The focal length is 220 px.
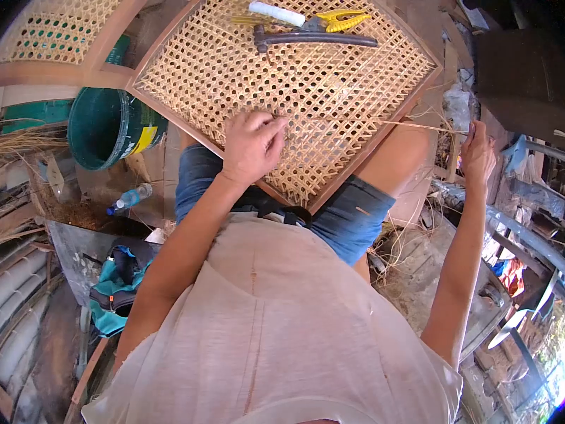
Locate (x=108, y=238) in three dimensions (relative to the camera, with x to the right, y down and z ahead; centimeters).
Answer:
(-79.5, 10.8, 75.1)

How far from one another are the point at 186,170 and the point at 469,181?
2.105ft

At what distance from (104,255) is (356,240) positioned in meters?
1.07

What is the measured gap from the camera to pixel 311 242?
335 mm

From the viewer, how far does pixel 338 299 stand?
274 mm

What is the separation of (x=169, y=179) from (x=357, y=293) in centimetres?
84.2

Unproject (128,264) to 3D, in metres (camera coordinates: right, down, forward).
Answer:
(-0.562, 0.182, 0.627)

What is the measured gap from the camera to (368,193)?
0.40 meters

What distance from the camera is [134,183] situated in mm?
833

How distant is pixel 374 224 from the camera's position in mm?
435

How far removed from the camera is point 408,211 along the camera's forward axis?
915mm

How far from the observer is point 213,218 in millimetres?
316

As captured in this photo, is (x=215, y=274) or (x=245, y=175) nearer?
(x=215, y=274)

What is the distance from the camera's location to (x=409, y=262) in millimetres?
1065

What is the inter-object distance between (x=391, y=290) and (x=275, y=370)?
3.654 feet

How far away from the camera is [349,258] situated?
45.0 centimetres

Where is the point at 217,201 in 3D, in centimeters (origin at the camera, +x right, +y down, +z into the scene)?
(-9.8, -1.6, 31.7)

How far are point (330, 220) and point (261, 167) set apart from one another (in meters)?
0.18

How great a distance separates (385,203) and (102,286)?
923 mm
